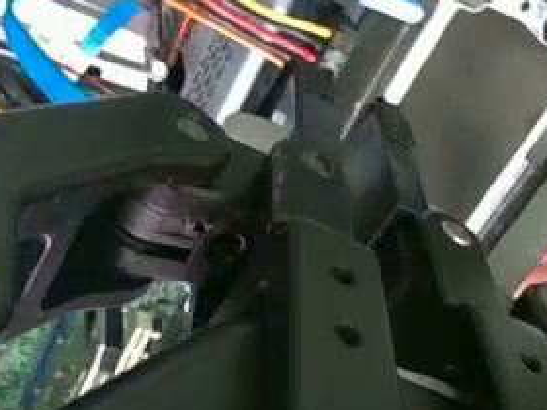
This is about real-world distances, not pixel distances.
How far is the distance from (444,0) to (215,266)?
0.385ft

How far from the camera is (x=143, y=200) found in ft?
0.35

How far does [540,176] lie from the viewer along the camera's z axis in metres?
0.22

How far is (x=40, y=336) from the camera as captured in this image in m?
0.43

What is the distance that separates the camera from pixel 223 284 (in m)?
0.11

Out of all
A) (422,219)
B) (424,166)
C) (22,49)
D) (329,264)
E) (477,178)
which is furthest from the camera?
(424,166)

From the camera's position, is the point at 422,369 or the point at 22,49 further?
the point at 22,49

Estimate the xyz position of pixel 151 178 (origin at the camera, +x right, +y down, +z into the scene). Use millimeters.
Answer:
(-16, -4, 105)

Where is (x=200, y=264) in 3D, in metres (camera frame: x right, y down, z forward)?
(-0.011, 0.009, 0.113)

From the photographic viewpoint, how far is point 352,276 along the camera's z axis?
0.09 meters

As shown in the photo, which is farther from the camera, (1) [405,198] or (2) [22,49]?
(2) [22,49]

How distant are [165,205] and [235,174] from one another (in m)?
0.01

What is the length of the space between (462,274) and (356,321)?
36 mm

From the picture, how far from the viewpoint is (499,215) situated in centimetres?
22.9

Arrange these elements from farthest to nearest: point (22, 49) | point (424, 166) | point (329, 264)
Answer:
point (424, 166) > point (22, 49) > point (329, 264)

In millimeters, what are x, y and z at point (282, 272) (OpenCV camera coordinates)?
(1, 8, 91)

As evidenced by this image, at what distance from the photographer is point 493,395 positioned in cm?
8.6

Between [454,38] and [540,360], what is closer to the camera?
[540,360]

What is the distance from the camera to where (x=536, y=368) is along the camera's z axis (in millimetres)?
93

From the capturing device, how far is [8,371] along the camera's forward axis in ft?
1.46

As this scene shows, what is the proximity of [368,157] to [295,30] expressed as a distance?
0.06 metres

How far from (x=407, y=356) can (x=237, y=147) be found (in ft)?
0.14

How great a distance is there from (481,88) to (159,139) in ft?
0.62
